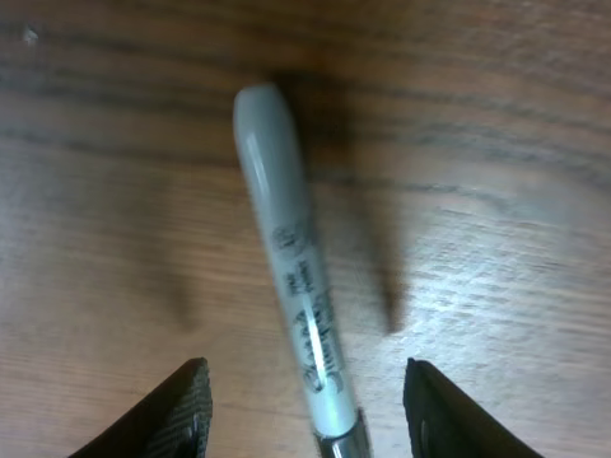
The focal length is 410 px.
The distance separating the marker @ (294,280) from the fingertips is 0.026 meters.
